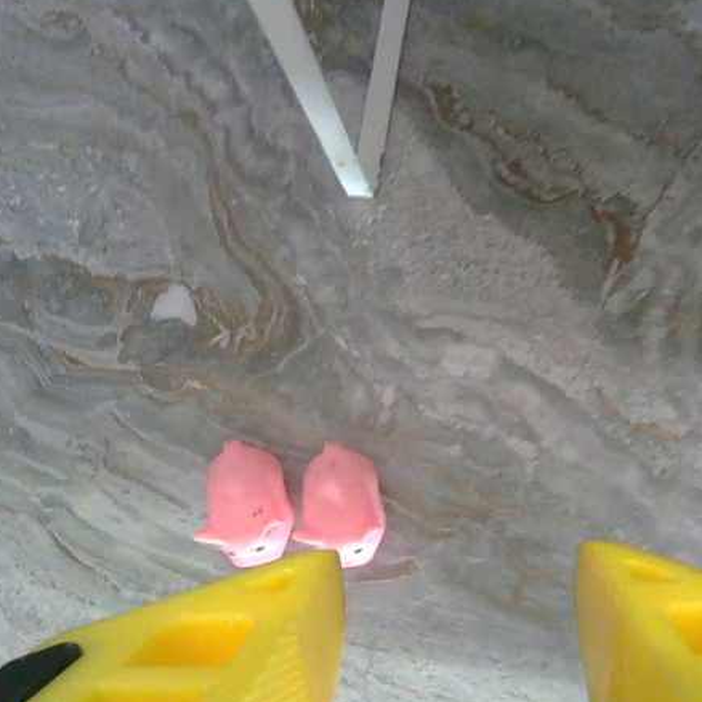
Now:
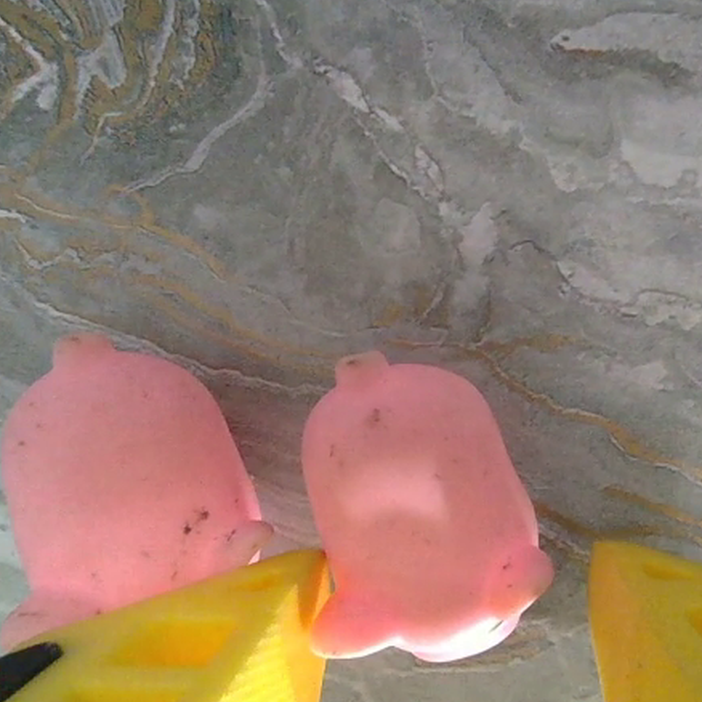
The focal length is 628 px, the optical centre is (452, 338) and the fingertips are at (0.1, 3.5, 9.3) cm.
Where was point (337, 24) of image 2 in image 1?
[337, 317]
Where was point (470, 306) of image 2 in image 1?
[384, 423]
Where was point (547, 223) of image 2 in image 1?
[414, 391]
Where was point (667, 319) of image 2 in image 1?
[461, 427]
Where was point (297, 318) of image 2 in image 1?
[316, 428]
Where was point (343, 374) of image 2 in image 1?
[326, 448]
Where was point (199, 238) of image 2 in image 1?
[279, 396]
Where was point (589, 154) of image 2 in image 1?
[430, 365]
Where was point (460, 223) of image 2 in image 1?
[381, 391]
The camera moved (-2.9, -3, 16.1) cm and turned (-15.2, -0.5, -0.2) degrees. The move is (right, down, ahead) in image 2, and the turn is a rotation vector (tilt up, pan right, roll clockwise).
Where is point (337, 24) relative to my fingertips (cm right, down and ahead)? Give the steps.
Match in image 1: (337, 317)
Lens distortion: small
Without the rotation = (337, 317) rotated by (15.2, 0.5, 0.2) degrees = (338, 144)
Shift in y = 144 − 24 = 120 px
Pixels from centre = 144 − 338 = -194 px
Depth = (focal length × move down − pixels from centre × move ahead) / shift = (628 × (-3) − (-194) × 16.1) / 120 = (-1884 − (-3123.4)) / 120 = 1239.4 / 120 = 10.3 cm
Right of the camera = (x − centre x) × depth / focal length = (337 − 452) × 10.3 / 628 = -1.9 cm
Down from the camera = (y − centre y) × depth / focal length = (24 − 338) × 10.3 / 628 = -5.2 cm
Offset = (right, down, depth) − fingertips = (-1.9, -5.2, 10.3) − (0.1, 3.5, 9.3) = (-2.0, -8.7, 1.0) cm
Between the fingers? no
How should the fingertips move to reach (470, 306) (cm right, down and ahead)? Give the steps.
Match in image 1: (384, 423)
Lens distortion: small
Without the rotation = (384, 423) rotated by (15.2, 0.5, 0.2) degrees = (390, 255)
Shift in x = 390 − 470 = -80 px
Pixels from centre = 390 − 452 = -62 px
Depth = (focal length × move right − pixels from centre × move ahead) / shift = (628 × (-2.9) − (-62) × 16.1) / (-80) = (-1821.2 − (-998.2)) / (-80) = -823 / (-80) = 10.3 cm
Right of the camera = (x − centre x) × depth / focal length = (470 − 452) × 10.3 / 628 = 0.3 cm
Down from the camera = (y − centre y) × depth / focal length = (306 − 338) × 10.3 / 628 = -0.5 cm
Offset = (right, down, depth) − fingertips = (0.3, -0.5, 10.3) − (0.1, 3.5, 9.3) = (0.2, -4.0, 1.0) cm
Between the fingers? no
